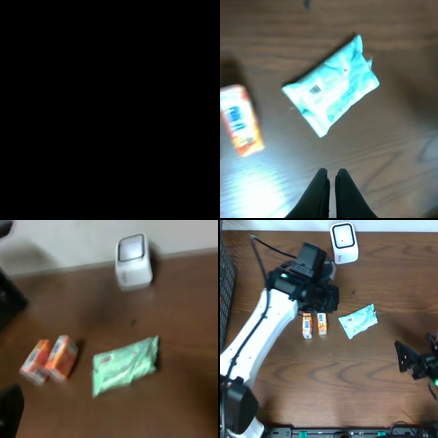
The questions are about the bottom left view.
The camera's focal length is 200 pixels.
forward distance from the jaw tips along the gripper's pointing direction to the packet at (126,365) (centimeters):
21
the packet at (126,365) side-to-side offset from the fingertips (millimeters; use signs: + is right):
11
